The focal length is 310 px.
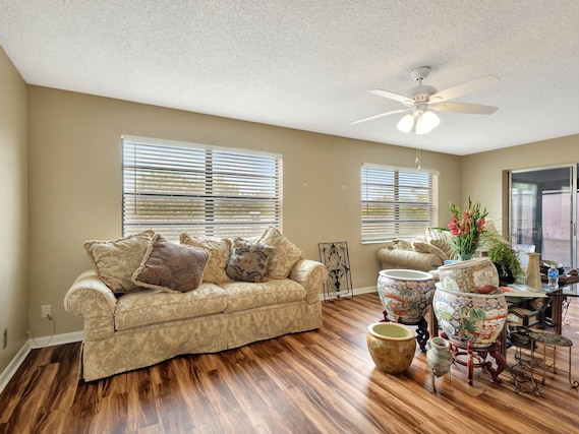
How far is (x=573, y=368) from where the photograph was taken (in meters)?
2.34

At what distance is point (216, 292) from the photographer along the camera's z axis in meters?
2.81

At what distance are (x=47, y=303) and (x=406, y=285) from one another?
331 cm

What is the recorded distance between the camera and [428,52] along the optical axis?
2215mm

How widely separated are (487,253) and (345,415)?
6.41 feet

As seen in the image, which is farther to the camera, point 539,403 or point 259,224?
point 259,224

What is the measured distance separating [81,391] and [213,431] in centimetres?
110

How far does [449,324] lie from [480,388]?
48 centimetres

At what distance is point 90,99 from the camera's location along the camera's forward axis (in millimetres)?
3172

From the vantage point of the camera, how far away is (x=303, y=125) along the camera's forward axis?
13.6 ft

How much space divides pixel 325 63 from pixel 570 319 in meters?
3.96

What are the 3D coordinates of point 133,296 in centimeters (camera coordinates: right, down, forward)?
(-129, 66, 260)

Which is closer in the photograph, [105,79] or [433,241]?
[105,79]

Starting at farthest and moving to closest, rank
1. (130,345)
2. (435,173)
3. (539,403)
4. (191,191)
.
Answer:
1. (435,173)
2. (191,191)
3. (130,345)
4. (539,403)

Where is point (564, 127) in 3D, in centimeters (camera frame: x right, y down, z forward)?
(378, -123, 408)

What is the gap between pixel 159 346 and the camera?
8.40 ft

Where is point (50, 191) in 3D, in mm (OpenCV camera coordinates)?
(-2273, -242, 3024)

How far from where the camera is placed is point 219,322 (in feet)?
9.14

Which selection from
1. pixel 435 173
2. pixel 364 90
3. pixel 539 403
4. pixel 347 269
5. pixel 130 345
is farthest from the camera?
pixel 435 173

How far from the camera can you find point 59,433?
1.79 meters

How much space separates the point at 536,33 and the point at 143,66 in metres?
2.86

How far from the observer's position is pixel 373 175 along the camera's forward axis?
5.10 meters

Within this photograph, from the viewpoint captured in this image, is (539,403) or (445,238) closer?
(539,403)
